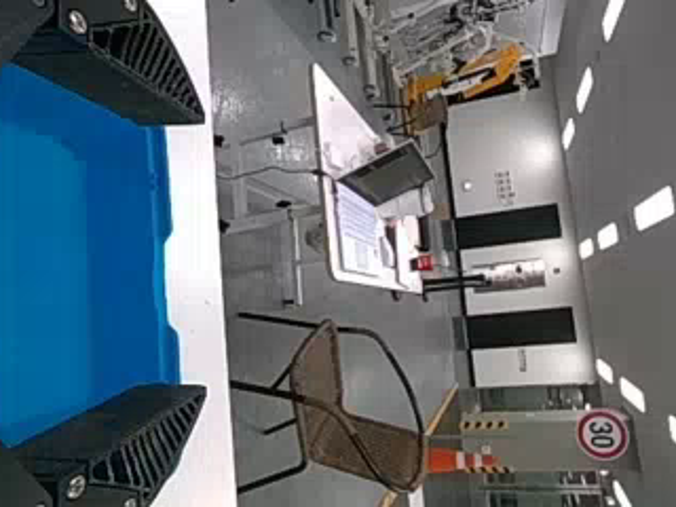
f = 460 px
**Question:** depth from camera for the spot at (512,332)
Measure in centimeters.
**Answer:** 836.0 cm.

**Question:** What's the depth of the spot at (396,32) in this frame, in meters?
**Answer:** 5.200 m.

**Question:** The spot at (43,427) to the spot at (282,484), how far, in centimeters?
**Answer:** 206.0 cm.

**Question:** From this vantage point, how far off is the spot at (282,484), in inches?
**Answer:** 86.2 in.

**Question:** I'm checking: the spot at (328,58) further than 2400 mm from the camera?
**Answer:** Yes.

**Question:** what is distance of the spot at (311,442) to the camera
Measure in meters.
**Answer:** 1.604 m.

